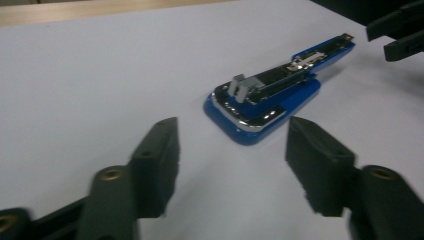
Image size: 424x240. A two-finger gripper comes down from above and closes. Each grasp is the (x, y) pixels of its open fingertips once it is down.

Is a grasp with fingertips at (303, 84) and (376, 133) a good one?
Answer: No

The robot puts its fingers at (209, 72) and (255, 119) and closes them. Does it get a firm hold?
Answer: No

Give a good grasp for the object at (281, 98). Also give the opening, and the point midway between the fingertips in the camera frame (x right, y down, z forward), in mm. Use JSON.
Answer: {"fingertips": [[263, 67], [330, 108]], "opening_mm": 80, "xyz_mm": [86, -35, 225]}

